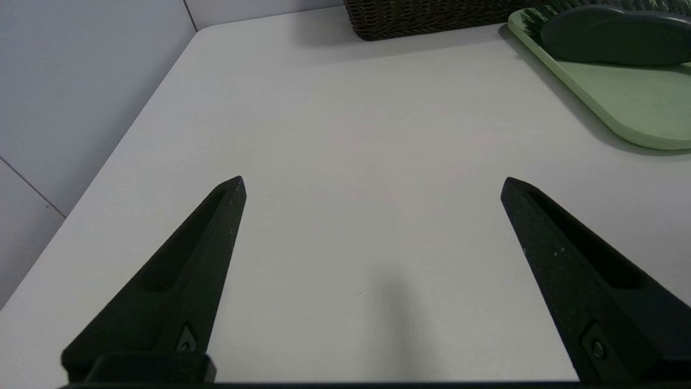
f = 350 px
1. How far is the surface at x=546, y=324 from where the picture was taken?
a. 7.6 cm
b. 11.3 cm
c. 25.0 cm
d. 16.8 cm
d
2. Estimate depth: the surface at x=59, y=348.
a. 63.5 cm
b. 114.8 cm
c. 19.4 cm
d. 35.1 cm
c
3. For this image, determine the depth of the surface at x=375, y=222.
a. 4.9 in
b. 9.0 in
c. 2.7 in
b
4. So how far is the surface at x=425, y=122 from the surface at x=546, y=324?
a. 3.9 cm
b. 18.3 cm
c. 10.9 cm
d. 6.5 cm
b
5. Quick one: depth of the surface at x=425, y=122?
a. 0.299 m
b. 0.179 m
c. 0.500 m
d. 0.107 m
a
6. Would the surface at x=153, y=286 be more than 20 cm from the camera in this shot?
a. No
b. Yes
a
